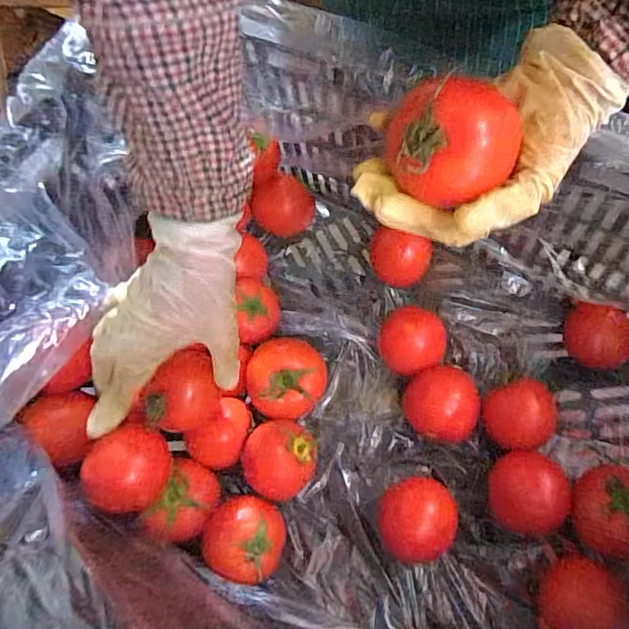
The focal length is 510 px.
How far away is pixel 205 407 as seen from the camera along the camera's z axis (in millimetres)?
442

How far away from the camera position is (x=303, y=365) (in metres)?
0.468

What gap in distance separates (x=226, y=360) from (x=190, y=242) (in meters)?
0.102

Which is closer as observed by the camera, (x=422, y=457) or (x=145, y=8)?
(x=145, y=8)

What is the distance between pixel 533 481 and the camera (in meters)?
0.408

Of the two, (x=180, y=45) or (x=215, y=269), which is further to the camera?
(x=215, y=269)

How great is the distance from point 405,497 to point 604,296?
0.244 m

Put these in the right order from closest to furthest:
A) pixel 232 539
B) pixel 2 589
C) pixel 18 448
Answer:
1. pixel 2 589
2. pixel 18 448
3. pixel 232 539

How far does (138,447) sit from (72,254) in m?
0.159

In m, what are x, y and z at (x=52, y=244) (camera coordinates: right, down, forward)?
(-0.199, -0.058, 0.419)

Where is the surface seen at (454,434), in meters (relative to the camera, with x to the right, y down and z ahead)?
(0.120, 0.099, 0.437)

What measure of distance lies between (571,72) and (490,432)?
0.313 metres

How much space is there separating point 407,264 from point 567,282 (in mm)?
151

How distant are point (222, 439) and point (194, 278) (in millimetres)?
164

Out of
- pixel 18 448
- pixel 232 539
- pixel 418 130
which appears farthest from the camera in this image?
pixel 232 539

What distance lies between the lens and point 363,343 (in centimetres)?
50.8

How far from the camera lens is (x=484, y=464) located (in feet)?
1.480

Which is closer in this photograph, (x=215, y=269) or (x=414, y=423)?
(x=215, y=269)

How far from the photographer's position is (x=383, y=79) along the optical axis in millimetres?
366

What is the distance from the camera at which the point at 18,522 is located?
1.045 ft

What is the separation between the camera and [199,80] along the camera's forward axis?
0.316m

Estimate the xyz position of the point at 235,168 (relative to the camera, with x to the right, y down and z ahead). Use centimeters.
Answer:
(-5.3, -10.3, 35.2)

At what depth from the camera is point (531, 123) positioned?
0.848 feet
